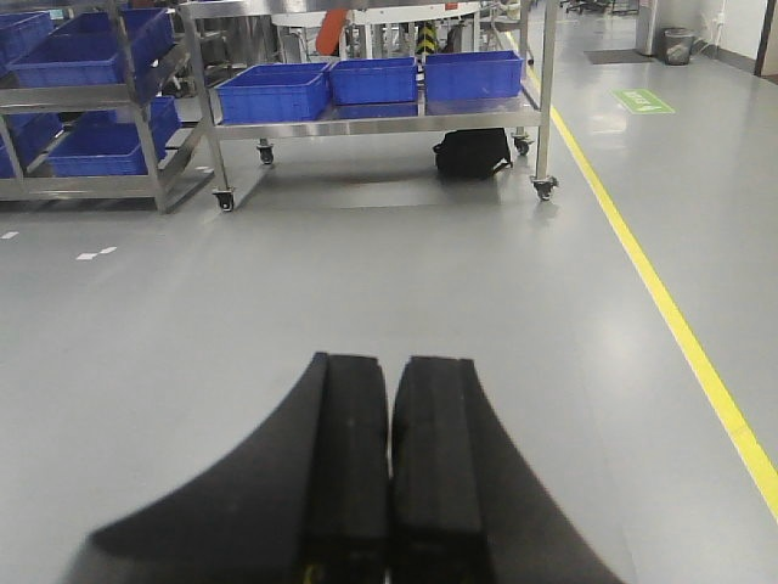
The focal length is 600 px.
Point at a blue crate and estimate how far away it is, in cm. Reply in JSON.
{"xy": [455, 76], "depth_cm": 270.2}
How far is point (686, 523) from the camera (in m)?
1.14
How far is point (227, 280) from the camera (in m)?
2.10
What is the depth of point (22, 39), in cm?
276.0
